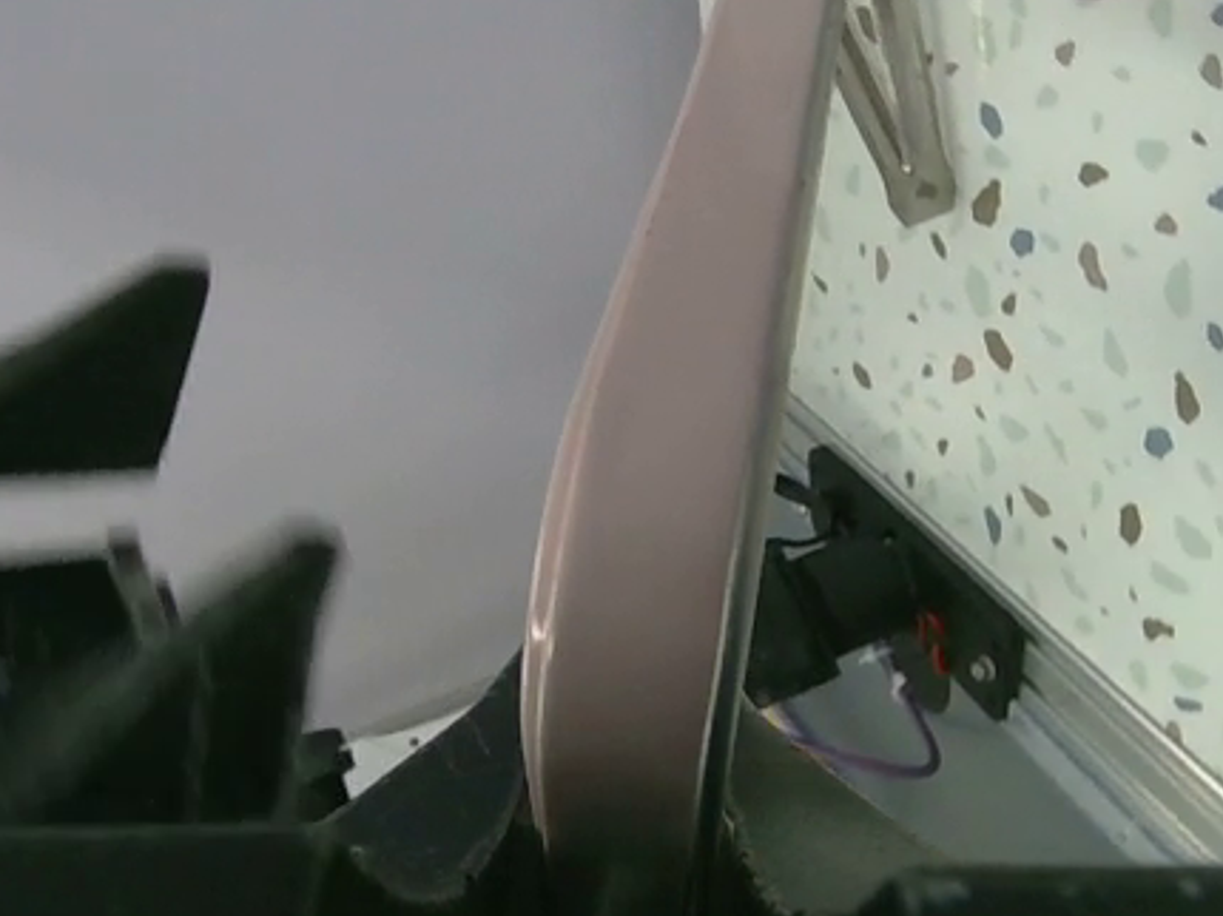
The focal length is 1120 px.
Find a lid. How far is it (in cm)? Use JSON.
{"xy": [681, 425], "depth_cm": 7.7}
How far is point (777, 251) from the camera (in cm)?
8.2
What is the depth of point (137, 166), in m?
0.649
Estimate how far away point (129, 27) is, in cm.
60.9
